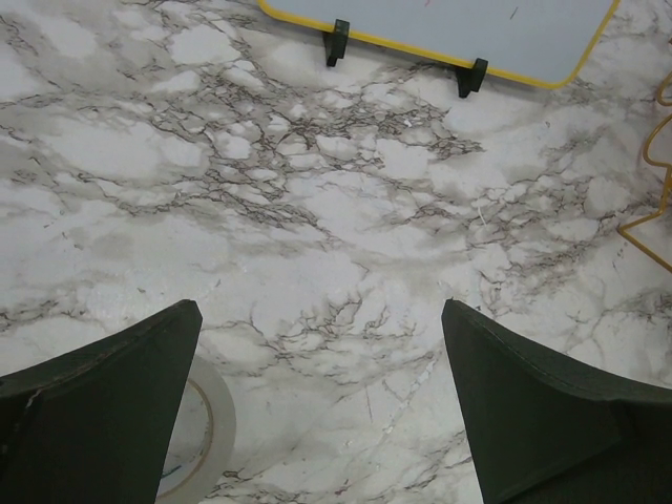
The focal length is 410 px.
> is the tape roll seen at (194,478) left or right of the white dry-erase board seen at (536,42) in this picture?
left
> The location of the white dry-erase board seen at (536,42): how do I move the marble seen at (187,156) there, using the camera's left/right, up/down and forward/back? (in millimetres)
right: 325 / up: 137 / forward: 79
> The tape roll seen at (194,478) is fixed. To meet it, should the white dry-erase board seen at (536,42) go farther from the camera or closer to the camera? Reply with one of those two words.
closer
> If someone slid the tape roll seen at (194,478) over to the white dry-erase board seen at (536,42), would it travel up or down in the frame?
up
